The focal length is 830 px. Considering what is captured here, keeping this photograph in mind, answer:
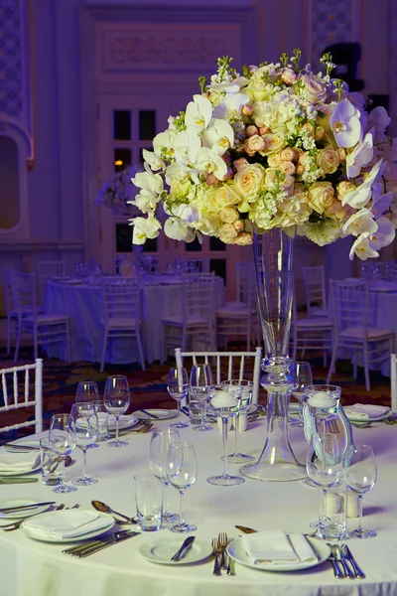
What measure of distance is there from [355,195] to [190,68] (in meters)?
8.60

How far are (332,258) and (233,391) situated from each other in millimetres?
8110

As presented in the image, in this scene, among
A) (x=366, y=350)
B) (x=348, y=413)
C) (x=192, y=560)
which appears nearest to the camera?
(x=192, y=560)

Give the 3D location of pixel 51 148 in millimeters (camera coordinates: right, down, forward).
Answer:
(-1808, -1833, 10219)

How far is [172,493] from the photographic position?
2008mm

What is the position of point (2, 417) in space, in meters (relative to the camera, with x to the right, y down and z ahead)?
(-1.34, 0.82, 5.69)

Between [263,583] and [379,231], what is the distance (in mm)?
974

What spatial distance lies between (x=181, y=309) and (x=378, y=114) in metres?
5.78

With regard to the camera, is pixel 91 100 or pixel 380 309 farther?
pixel 91 100

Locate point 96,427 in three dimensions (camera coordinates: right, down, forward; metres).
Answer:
(-0.26, 0.33, 2.10)

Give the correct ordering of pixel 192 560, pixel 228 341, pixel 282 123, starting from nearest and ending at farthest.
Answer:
1. pixel 192 560
2. pixel 282 123
3. pixel 228 341

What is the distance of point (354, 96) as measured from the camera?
7.16 ft

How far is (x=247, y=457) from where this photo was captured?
2326 millimetres

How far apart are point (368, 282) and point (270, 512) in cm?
460

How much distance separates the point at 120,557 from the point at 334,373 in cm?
581

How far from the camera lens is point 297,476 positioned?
7.00 ft

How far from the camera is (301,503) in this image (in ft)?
6.38

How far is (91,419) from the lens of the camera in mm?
2109

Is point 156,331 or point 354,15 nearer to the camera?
point 156,331

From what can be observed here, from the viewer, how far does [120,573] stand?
1.55 m

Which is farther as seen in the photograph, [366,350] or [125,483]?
[366,350]

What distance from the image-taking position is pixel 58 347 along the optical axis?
8273 mm

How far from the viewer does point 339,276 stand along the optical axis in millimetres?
10164
